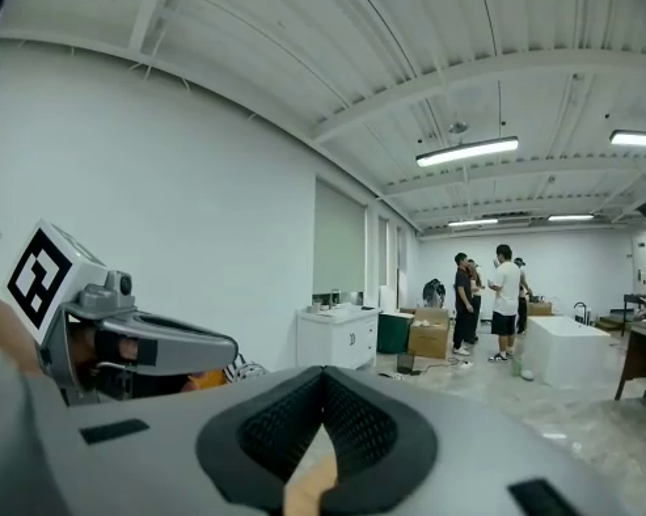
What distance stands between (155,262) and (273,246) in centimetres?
101.8

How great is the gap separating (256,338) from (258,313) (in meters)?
0.230

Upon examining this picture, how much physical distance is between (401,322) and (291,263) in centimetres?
185.7

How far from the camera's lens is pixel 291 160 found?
2120mm

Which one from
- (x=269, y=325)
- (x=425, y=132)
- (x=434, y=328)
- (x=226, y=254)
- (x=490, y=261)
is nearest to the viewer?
(x=226, y=254)

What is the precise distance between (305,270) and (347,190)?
5.238 feet

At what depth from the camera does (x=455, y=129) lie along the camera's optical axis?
1.457 meters

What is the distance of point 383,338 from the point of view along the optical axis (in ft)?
9.216

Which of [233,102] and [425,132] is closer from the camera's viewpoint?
[233,102]

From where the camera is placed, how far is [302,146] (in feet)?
7.408

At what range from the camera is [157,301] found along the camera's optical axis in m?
1.100

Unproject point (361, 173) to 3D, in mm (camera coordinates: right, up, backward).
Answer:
(580, 1311, -2909)

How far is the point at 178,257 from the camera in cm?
123.9

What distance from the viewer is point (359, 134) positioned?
223.2 centimetres

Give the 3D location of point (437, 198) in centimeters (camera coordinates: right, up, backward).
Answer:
(243.1, 130.5, -381.1)

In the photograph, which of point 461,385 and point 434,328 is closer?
point 461,385

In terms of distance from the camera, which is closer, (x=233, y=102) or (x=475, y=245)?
(x=233, y=102)

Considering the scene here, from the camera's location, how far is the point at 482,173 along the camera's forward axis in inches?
94.89

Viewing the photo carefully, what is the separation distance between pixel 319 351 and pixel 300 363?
12.87 inches

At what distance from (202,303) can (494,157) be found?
3.932m

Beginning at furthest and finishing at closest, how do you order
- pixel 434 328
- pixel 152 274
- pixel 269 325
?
1. pixel 434 328
2. pixel 269 325
3. pixel 152 274

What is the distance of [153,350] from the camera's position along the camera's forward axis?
98mm

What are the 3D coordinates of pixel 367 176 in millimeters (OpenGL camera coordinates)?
(719, 1341, -3064)
